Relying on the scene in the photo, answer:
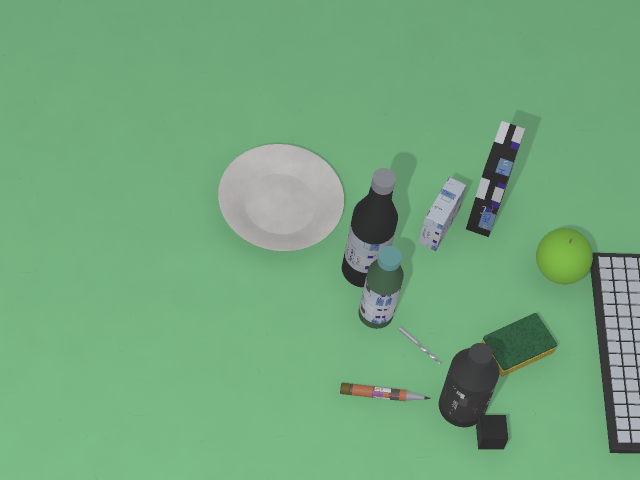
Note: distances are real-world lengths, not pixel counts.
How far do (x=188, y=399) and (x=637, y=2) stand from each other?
961 millimetres

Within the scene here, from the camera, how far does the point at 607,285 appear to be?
2.754m

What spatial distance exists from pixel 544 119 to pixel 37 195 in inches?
29.09

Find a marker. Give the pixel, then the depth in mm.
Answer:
(379, 392), 2638 mm

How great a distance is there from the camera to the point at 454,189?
9.012 ft

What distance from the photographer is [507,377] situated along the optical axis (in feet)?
8.807

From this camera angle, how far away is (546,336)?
8.841ft

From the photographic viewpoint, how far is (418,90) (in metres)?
2.914

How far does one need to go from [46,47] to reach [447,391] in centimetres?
79.0

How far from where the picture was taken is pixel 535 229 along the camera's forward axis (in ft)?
9.220

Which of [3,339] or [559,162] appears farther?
[559,162]

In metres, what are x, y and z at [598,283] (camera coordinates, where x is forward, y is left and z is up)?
(2.758, -0.383, -0.060)

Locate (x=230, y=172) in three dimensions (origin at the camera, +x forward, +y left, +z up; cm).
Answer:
(278.6, 12.4, 9.4)

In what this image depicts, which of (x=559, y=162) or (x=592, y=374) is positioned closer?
(x=592, y=374)

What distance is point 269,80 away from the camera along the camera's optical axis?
2898mm

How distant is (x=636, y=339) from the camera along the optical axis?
8.906 feet

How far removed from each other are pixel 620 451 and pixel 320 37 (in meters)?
0.764

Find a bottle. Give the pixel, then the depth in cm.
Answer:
(469, 385), 254.8 cm
